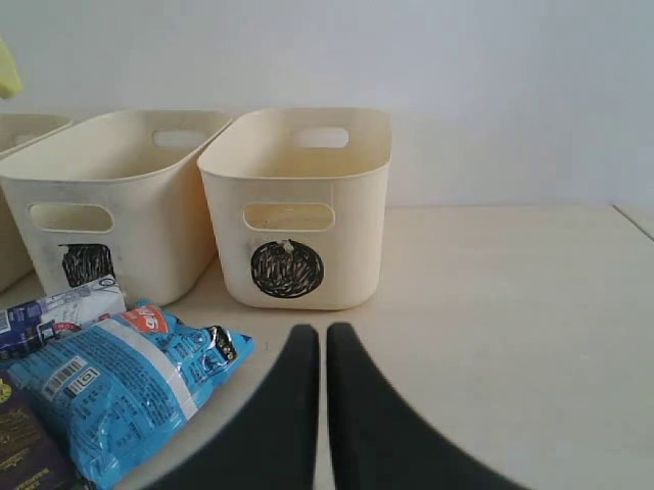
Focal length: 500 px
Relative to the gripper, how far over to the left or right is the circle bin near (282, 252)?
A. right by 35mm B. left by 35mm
B
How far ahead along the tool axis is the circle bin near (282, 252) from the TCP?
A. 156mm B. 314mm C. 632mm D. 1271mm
B
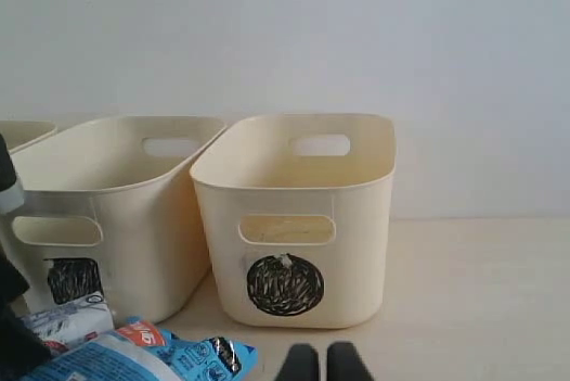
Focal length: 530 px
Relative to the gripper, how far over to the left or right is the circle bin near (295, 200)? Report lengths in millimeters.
Left by 20mm.
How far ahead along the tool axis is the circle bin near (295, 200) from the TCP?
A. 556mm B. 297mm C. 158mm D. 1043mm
B
